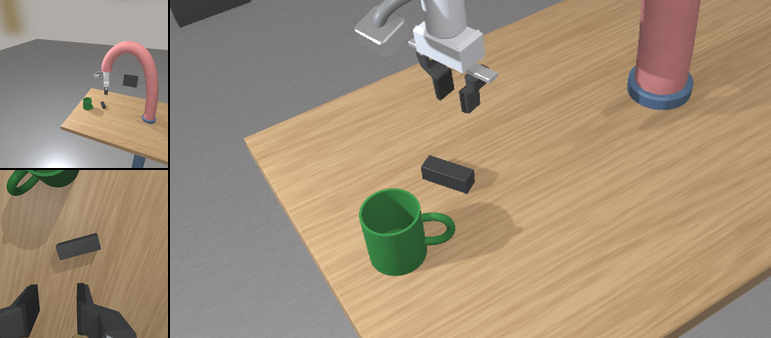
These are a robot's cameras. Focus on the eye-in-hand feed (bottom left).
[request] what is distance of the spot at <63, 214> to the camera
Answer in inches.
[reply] About 9.5 inches
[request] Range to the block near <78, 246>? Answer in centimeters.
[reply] About 23.1 centimeters
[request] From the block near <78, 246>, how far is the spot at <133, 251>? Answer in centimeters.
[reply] About 9.5 centimeters
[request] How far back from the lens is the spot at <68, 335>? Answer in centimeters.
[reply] About 30.3 centimeters
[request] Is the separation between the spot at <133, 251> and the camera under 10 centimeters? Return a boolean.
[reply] False
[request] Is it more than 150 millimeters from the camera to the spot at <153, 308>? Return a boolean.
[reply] True
